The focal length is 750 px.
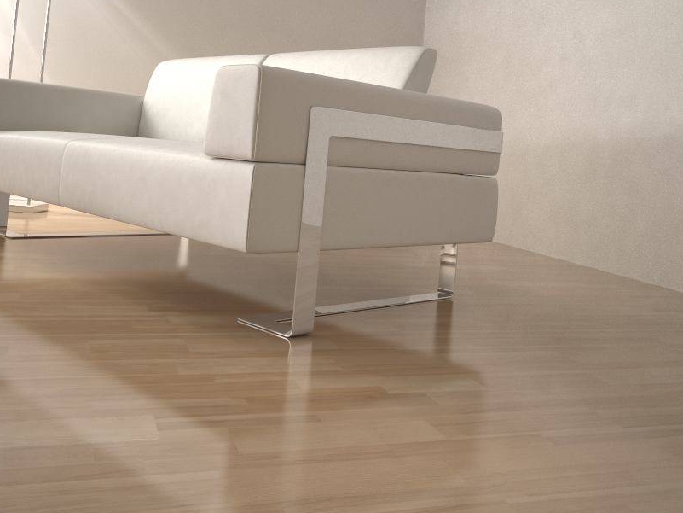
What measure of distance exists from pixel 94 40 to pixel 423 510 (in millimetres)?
3888

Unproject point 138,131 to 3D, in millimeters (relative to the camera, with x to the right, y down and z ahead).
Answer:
(-831, -506, 3039)

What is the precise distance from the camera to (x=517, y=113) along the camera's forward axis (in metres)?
3.77

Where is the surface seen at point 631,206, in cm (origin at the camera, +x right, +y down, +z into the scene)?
(117, -20, 299)

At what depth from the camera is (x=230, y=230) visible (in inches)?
62.2

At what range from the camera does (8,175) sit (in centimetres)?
242

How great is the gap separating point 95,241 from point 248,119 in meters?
1.55

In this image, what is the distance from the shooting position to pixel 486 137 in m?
2.06

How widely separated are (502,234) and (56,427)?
3087 mm

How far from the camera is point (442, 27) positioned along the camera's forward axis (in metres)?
4.57

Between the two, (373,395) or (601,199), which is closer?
(373,395)

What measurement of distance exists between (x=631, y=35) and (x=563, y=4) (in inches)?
21.1

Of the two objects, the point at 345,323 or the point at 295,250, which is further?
the point at 345,323

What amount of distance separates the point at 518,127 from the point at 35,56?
8.82 ft

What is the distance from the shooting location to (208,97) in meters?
2.71

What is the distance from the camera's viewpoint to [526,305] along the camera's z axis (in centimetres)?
227

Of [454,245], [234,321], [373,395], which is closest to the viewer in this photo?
[373,395]

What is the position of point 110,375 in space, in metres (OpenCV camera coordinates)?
(-0.39, 0.20, 1.34)

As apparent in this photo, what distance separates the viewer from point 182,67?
9.56 feet

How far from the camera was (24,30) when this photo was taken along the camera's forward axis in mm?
4060

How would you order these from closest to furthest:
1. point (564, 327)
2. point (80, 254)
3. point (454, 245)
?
point (564, 327) → point (454, 245) → point (80, 254)

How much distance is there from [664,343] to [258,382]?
42.9 inches
